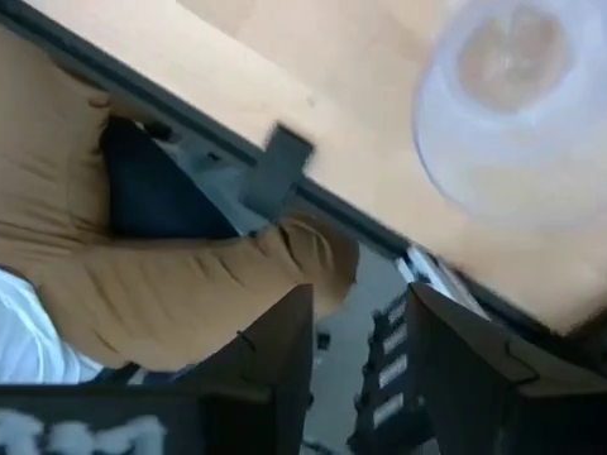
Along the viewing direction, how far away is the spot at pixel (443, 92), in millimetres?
The spot at pixel (443, 92) has a depth from the camera of 189 mm.
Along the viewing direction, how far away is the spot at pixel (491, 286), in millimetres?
The spot at pixel (491, 286) has a depth from the camera of 241 mm.
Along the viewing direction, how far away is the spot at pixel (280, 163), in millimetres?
The spot at pixel (280, 163) has a depth from the camera of 230 mm.
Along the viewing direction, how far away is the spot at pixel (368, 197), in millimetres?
The spot at pixel (368, 197) has a depth from the camera of 232 mm.
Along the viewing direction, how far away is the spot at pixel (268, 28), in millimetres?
The spot at pixel (268, 28) has a depth from the camera of 196 mm.
